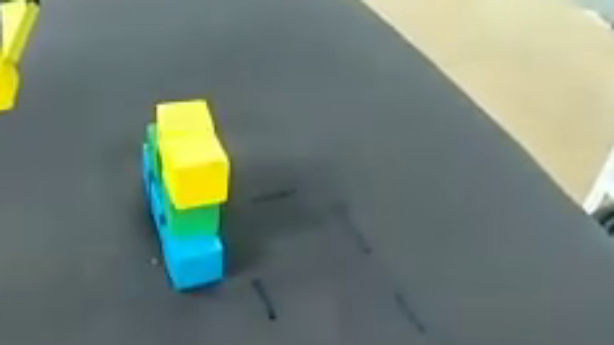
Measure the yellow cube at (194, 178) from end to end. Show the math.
Actual size ~ 4.0 cm
Opposite edges: (194, 134), (194, 207)
Size in the image = 207 - 134 = 73 px
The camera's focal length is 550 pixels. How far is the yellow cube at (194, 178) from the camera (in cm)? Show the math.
Distance from the camera = focal length * actual size / size in the image = 550 * 4.0 / 73 = 30.1 cm
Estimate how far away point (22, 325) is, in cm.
29.7
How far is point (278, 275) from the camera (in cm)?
35.3
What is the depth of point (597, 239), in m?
0.415
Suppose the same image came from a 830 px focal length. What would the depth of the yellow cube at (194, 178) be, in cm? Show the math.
Distance from the camera = focal length * actual size / size in the image = 830 * 4.0 / 73 = 45.5 cm
